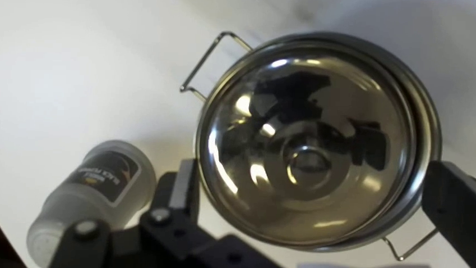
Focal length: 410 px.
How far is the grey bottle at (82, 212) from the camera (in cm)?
21.3
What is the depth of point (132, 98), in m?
0.232
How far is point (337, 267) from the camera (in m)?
0.243
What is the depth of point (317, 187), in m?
0.179
